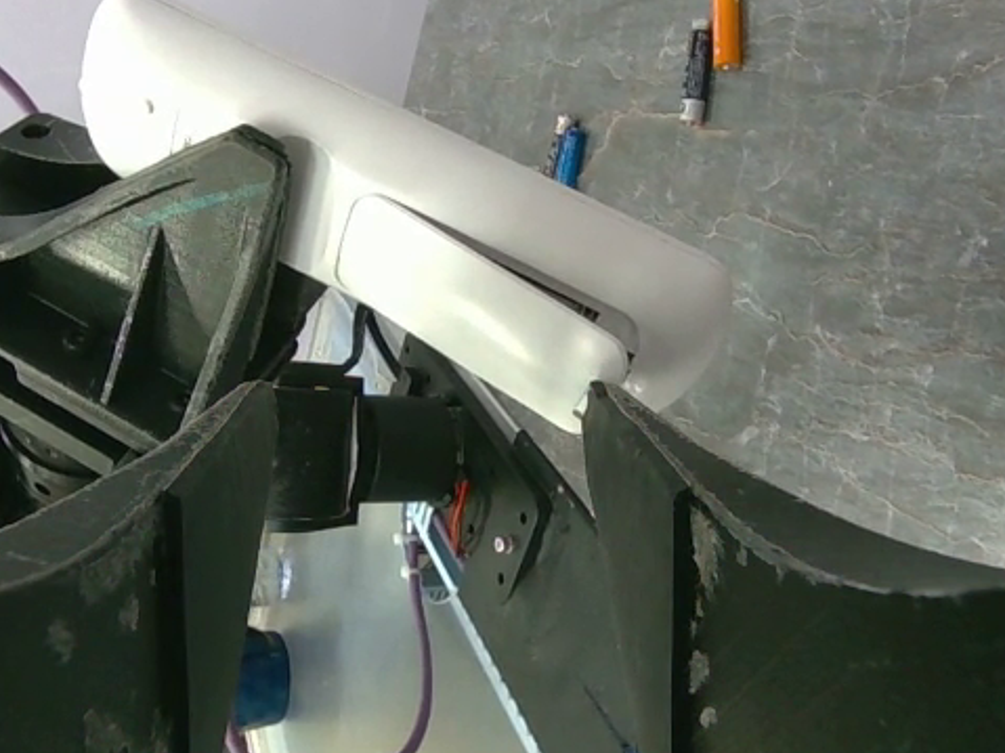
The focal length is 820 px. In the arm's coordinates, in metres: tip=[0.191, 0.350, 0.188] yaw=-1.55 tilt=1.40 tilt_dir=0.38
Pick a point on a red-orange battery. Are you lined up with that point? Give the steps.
Red-orange battery: pixel (726, 13)
Going straight down, the gripper lands at: (1002, 440)
Gap right in the image: about -0.061 m
Gap up in the image: about 0.174 m
Image right, in the arm's axes = (cos(yaw), sin(yaw)) = (cos(-1.55), sin(-1.55)) = (0.021, -1.000)
Image up, in the arm's axes = (-sin(yaw), cos(yaw)) = (1.000, 0.021)
Move = gap right * image right + gap up * image up = -0.061 * (0.021, -1.000) + 0.174 * (1.000, 0.021) = (0.173, 0.065) m
Target = tip + move = (0.191, 0.350) + (0.173, 0.065) = (0.364, 0.415) m
Distance to move = sqrt(0.173^2 + 0.065^2) = 0.185 m
Lined up (within 0.02 m)? 0.185 >= 0.02, so no
